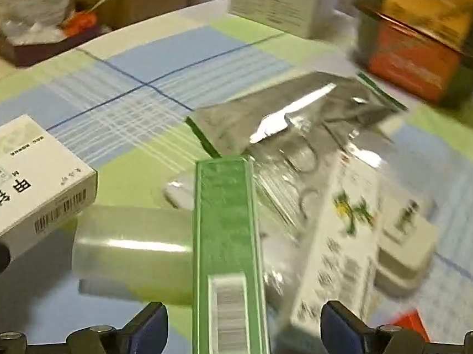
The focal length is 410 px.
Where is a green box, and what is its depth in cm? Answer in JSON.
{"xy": [232, 349], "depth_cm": 15.7}
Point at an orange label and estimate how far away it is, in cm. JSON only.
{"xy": [407, 58], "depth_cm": 45.2}
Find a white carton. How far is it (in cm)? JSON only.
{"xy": [11, 185], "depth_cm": 19.1}
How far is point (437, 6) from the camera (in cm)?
39.0
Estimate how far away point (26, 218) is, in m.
0.184
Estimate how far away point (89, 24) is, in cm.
97.9
